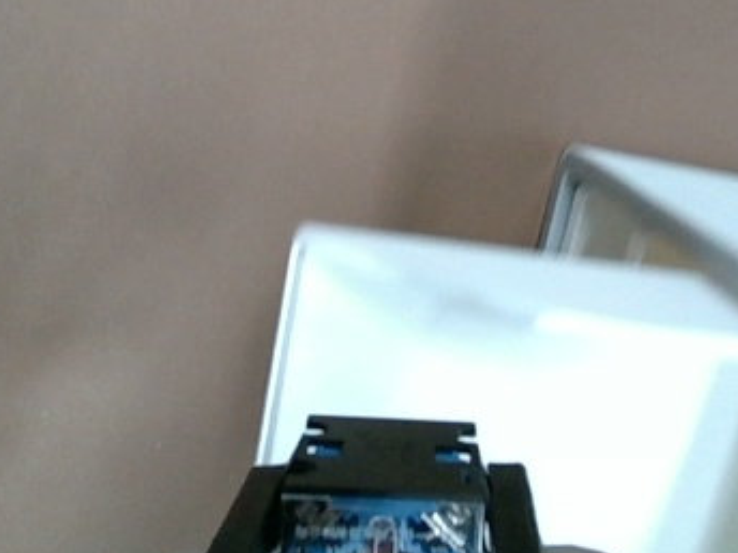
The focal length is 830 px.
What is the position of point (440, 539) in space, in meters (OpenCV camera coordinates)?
(0.012, 0.042, 0.138)

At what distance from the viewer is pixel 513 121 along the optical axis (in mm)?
395

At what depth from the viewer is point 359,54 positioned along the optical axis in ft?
1.230

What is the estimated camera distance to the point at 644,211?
1.033 ft

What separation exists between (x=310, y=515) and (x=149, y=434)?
0.316 meters

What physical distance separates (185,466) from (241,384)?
0.054 metres

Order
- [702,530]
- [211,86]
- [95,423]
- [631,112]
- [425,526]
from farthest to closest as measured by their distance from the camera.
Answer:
[95,423] → [631,112] → [211,86] → [702,530] → [425,526]

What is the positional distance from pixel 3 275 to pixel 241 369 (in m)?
0.119

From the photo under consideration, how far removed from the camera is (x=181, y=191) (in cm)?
39.0

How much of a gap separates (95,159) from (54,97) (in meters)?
0.032

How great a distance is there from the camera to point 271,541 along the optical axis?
145mm

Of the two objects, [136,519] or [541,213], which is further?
[136,519]

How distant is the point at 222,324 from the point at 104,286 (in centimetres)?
5.8

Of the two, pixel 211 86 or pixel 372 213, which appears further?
pixel 372 213

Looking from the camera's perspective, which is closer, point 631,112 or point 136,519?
point 631,112

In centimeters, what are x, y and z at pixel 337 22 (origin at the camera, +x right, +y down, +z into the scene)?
(-1.4, -11.5, 36.8)

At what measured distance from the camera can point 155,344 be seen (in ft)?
1.373

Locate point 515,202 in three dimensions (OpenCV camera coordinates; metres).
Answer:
(0.074, -0.037, 0.412)

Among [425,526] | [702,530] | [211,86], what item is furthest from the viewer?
[211,86]

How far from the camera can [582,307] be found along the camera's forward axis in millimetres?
218

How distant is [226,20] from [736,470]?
0.274 meters

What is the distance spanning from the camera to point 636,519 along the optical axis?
0.303 m

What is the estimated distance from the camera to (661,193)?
0.323 meters
